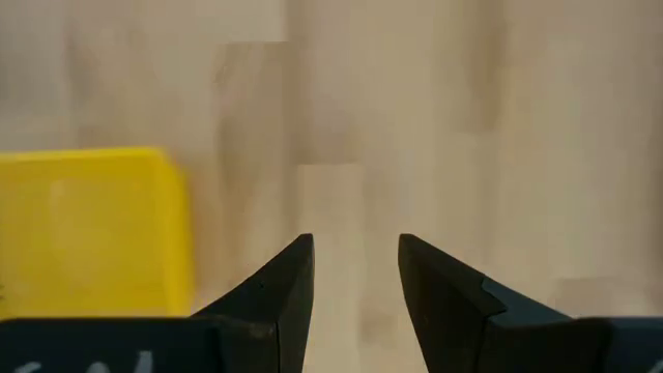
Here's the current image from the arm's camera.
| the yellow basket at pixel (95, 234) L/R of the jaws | left |
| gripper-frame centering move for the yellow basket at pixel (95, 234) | 16.5 cm left, then 5.0 cm down |
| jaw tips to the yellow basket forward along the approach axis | 9.9 cm |
